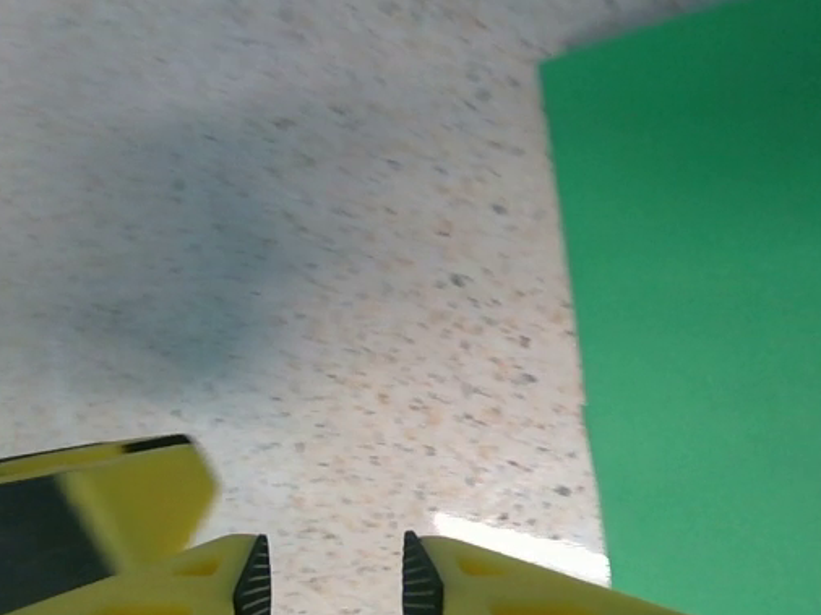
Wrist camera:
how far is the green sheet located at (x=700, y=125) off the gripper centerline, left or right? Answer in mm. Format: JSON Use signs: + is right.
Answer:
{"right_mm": 95}
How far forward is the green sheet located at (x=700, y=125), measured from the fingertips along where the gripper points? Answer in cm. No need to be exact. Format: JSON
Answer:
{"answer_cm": 10}
